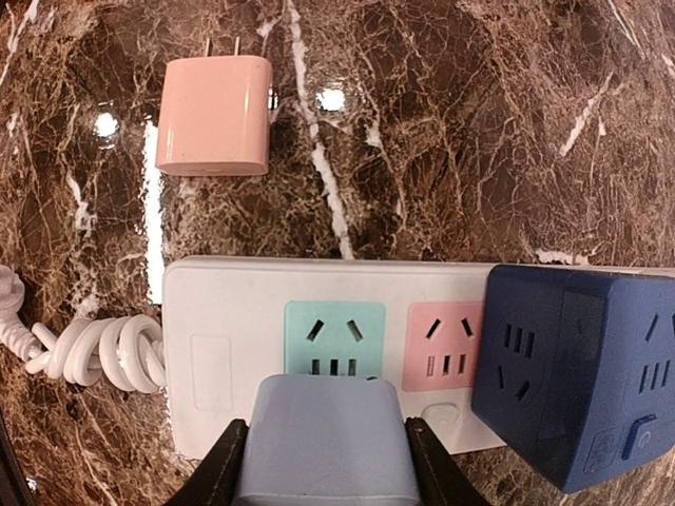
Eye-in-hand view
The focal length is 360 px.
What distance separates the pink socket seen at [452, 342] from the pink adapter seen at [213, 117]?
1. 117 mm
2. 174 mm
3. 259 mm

1

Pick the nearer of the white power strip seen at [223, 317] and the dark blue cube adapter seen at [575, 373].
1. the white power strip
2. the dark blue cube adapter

2

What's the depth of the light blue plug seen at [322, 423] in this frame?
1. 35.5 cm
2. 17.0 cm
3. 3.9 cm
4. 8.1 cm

4

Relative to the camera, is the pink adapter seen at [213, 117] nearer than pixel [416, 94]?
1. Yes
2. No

1

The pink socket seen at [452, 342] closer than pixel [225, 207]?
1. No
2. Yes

2

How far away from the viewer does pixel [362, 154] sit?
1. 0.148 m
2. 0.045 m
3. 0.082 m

1

